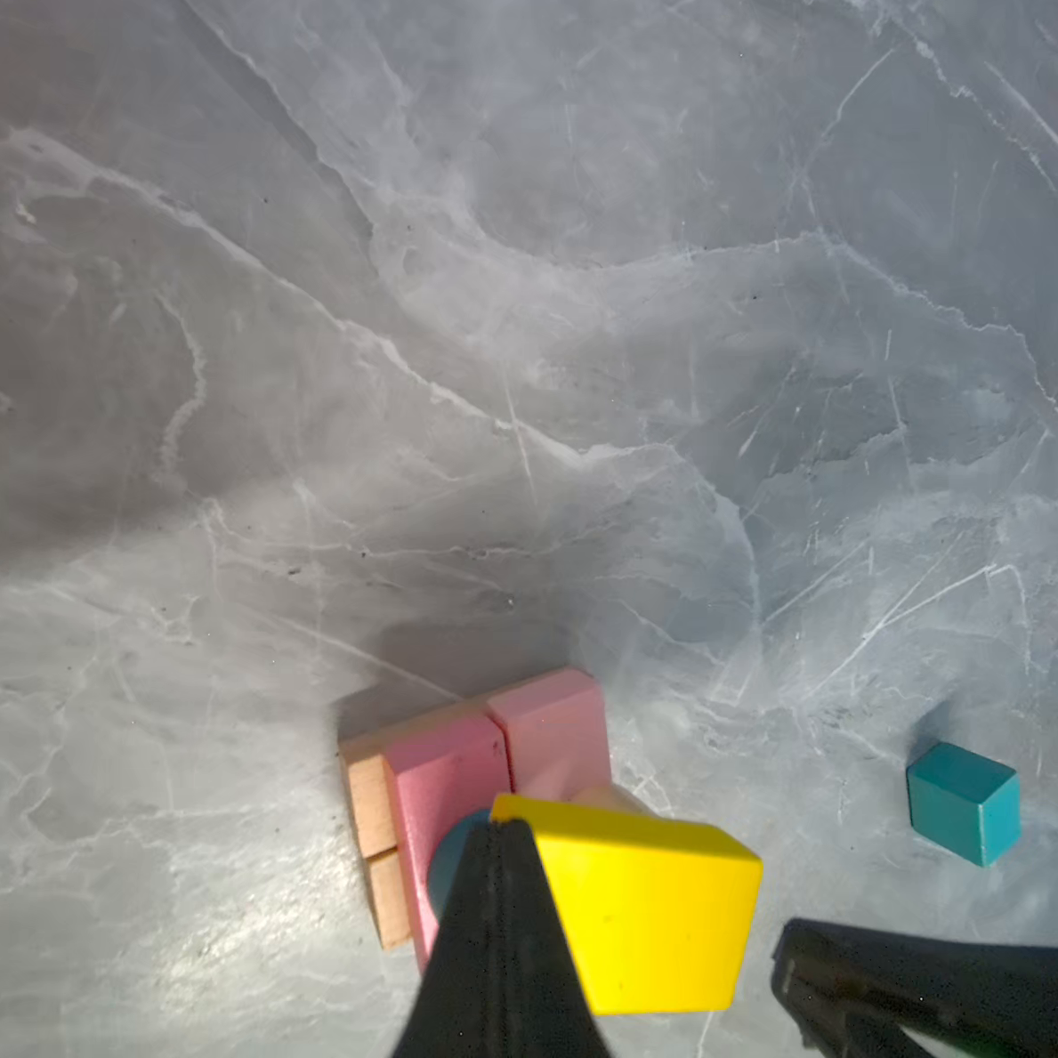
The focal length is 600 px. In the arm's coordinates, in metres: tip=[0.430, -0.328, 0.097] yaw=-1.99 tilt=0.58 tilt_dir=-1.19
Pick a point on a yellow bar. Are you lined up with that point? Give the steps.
Yellow bar: at (638, 905)
Spot straight below the gripper: (373, 694)
Offset right in the picture: about 0.033 m
Offset up in the picture: about -0.020 m
Picture right, in the arm's axes = (cos(yaw), sin(yaw)) = (cos(-1.99), sin(-1.99)) = (-0.407, -0.913)
Picture up, in the arm's axes = (-sin(yaw), cos(yaw)) = (0.913, -0.407)
Move = offset right * picture right + offset up * picture up = 0.033 * (-0.407, -0.913) + (-0.020) * (0.913, -0.407) = (-0.032, -0.022) m
Target = tip + move = (0.430, -0.328) + (-0.032, -0.022) = (0.398, -0.350) m
Length of the move = sqrt((-0.032)^2 + (-0.022)^2) = 0.039 m
Lined up (within 0.02 m)? 0.039 >= 0.02, so no
